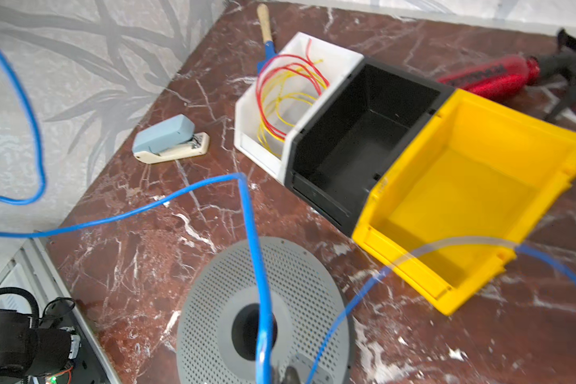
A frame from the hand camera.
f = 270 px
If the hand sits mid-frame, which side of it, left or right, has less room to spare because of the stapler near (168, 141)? Left
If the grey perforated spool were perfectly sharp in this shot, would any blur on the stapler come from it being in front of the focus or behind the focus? Behind the focus
